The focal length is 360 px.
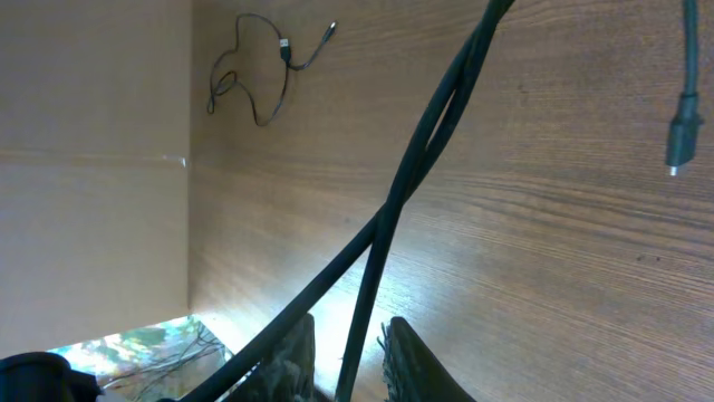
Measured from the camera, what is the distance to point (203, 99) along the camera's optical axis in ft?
2.66

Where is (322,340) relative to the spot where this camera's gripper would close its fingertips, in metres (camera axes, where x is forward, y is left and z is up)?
(0.433, 0.045, -0.169)

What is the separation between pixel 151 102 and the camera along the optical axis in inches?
31.94

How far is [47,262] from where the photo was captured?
2.387 ft

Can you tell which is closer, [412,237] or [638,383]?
[638,383]

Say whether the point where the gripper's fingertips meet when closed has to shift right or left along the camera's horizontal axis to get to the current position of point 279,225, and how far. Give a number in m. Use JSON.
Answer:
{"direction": "left", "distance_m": 0.123}

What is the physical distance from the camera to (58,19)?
27.00 inches

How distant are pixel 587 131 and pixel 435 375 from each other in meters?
0.28

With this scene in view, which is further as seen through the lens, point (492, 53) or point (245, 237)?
point (245, 237)

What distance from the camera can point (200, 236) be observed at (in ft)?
2.79

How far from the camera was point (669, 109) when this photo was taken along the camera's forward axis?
24.1 cm

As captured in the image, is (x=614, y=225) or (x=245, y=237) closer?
(x=614, y=225)

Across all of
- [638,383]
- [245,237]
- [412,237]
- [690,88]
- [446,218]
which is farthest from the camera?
[245,237]

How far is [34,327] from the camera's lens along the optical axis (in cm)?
72.9

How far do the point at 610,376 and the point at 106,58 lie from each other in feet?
3.13

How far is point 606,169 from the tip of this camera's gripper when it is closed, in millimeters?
263

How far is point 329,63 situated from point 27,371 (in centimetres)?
44.1

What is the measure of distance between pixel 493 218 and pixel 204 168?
680mm

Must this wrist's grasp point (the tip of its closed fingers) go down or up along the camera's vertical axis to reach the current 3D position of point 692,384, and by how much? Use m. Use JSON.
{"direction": "down", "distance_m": 0.087}

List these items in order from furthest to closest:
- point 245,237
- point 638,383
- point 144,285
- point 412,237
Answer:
point 144,285
point 245,237
point 412,237
point 638,383

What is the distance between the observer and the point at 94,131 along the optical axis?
29.45 inches

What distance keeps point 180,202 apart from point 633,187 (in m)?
0.89

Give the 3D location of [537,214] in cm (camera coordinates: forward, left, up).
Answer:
(30.6, -15.5, -1.2)

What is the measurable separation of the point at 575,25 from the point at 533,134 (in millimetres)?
87

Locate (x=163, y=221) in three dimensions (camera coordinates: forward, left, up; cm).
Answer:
(86.7, 45.8, -5.1)

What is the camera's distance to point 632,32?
25.5cm

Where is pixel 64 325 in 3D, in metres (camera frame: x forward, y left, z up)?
(0.762, 0.616, -0.265)
